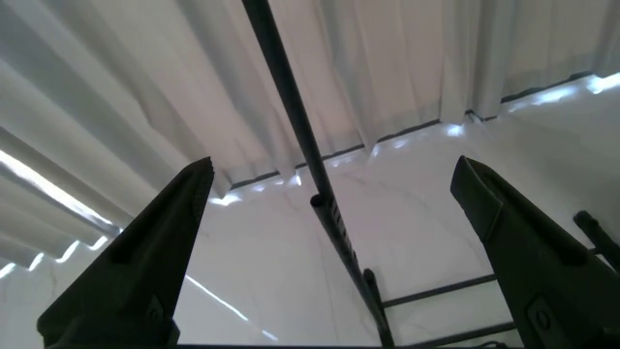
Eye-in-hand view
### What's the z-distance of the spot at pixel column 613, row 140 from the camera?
approx. 115.3 centimetres

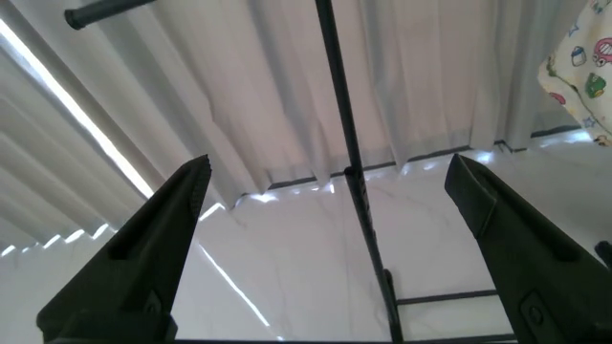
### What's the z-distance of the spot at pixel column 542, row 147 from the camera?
approx. 139.4 centimetres

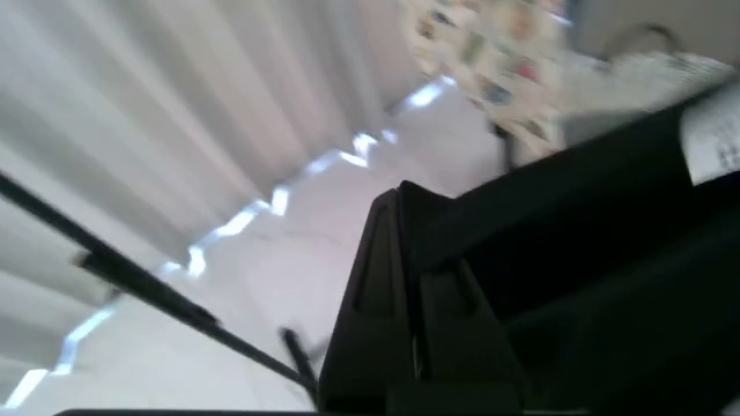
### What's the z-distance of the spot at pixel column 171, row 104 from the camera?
approx. 117.1 centimetres

